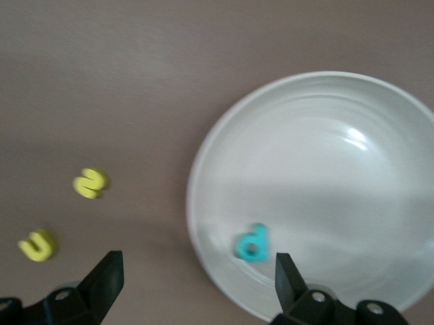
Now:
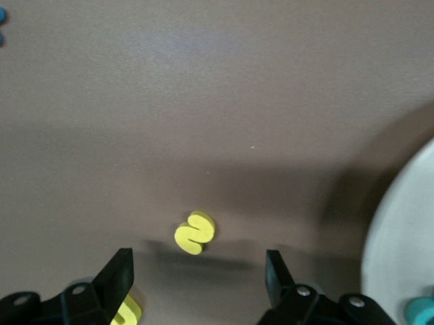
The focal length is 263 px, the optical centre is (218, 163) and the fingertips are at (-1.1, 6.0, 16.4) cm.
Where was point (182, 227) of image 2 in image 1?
[77, 177]
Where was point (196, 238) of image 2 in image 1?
[89, 186]
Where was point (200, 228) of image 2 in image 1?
[93, 179]
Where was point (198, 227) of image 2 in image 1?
[91, 178]
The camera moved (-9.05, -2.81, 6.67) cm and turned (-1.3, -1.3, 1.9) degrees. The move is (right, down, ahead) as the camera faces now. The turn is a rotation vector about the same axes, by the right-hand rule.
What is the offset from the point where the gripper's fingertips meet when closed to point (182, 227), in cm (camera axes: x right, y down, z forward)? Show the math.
Match in image 1: (77, 177)
Lens distortion: small
Without the rotation = (77, 177) rotated by (1.3, 1.3, -1.9) degrees = (85, 175)
Disparity in x = 85 - 182 = -97 px
Pixels from centre = 85 - 218 = -133 px
Depth = (focal length * move right - pixels from centre * move ahead) / disparity = (263 * (-9.05) - (-133) * 6.67) / (-97) = (-2380.15 - (-887.11)) / (-97) = -1493.04 / (-97) = 15.4 cm
Right of the camera = (x - centre x) * depth / focal length = (182 - 218) * 15.4 / 263 = -2.1 cm
Down from the camera = (y - centre y) * depth / focal length = (227 - 163) * 15.4 / 263 = 3.7 cm
From the fingertips = (right, down, depth) - fingertips = (-2.1, 3.7, 15.4) - (-1.1, 6.0, 16.4) = (-1.0, -2.3, -1.0) cm
Is that point where the fingertips would close? no
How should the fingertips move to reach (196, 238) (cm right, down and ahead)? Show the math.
Match in image 1: (89, 186)
Lens distortion: small
Without the rotation = (89, 186) rotated by (1.3, 1.3, -1.9) degrees = (97, 184)
Disparity in x = 97 - 196 = -99 px
Pixels from centre = 97 - 218 = -121 px
Depth = (focal length * move right - pixels from centre * move ahead) / disparity = (263 * (-9.05) - (-121) * 6.67) / (-99) = (-2380.15 - (-807.07)) / (-99) = -1573.08 / (-99) = 15.9 cm
Right of the camera = (x - centre x) * depth / focal length = (196 - 218) * 15.9 / 263 = -1.3 cm
Down from the camera = (y - centre y) * depth / focal length = (238 - 163) * 15.9 / 263 = 4.5 cm
From the fingertips = (right, down, depth) - fingertips = (-1.3, 4.5, 15.9) - (-1.1, 6.0, 16.4) = (-0.2, -1.5, -0.5) cm
Is that point where the fingertips would close? maybe
